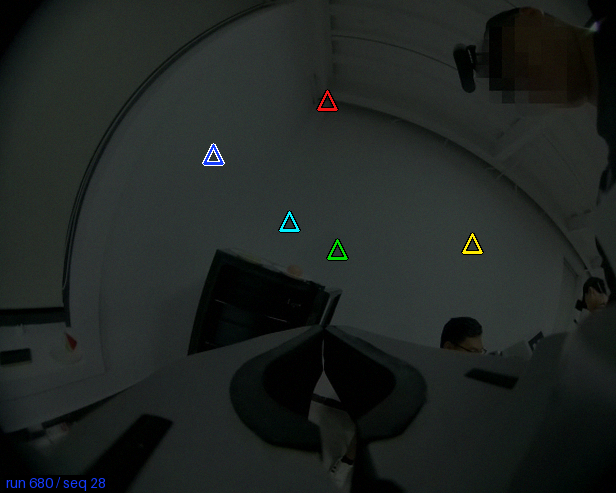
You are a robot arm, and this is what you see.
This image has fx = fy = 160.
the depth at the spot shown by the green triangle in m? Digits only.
1.20
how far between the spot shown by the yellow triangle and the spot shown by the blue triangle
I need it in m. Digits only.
2.06
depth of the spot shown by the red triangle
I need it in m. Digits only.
1.35
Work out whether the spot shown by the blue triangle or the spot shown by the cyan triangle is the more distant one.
spot shown by the cyan triangle
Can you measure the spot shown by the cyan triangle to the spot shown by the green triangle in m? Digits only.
0.43
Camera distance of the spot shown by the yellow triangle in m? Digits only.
1.04
